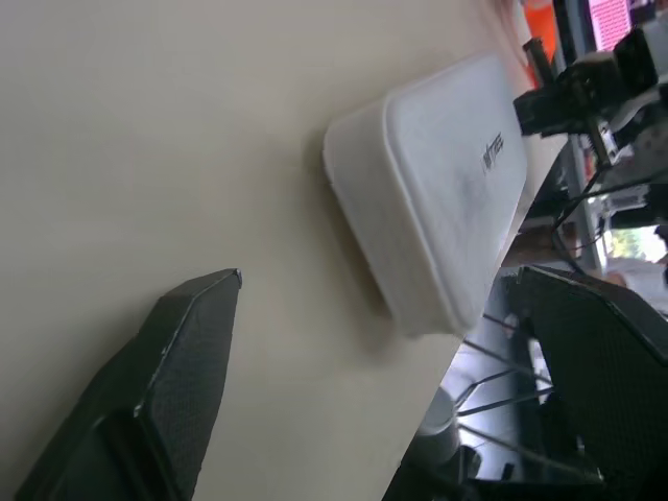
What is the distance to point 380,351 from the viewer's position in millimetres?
146

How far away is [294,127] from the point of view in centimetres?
12.4

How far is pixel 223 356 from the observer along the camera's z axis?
85 millimetres

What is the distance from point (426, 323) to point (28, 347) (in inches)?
4.15

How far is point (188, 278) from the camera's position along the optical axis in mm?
95

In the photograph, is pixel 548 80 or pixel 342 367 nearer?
pixel 342 367

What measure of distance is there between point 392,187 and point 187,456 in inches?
3.35

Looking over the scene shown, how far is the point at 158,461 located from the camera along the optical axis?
0.058m

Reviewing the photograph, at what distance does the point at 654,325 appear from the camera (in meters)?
0.064

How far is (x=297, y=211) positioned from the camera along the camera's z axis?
122 millimetres

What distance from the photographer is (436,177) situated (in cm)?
13.0

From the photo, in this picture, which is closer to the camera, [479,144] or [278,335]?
[278,335]

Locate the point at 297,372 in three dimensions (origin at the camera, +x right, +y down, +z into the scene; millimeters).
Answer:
(-10, 33, 115)

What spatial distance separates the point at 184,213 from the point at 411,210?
0.206 feet

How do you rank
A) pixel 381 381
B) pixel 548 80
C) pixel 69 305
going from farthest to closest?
1. pixel 548 80
2. pixel 381 381
3. pixel 69 305

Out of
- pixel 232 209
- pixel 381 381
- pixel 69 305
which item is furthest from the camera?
pixel 381 381

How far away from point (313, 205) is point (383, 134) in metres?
0.030

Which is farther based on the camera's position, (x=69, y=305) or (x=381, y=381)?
(x=381, y=381)

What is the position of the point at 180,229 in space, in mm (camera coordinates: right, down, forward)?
(-35, -5, 94)

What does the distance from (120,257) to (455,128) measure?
0.119m

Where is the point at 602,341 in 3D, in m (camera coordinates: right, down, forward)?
(0.046, 0.015, 0.070)

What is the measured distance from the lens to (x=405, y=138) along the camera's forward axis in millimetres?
118

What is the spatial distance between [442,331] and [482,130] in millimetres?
96
